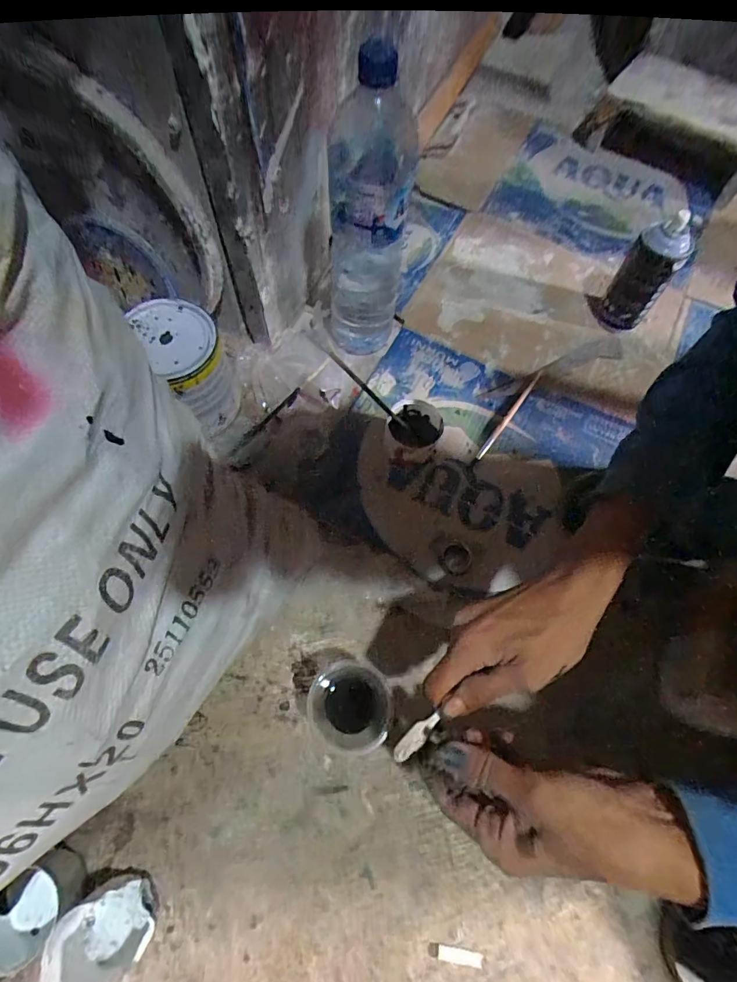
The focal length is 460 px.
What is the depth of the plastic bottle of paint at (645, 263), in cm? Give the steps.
Edges: (689, 211), (600, 324)
Real span ≈ 19.5 cm
Span in pixels = √((689 - 600)² + (324 - 211)²) = 144 px
Depth = focal length × real span / span in pixels = 460 × 19.5 / 144 = 62.3 cm
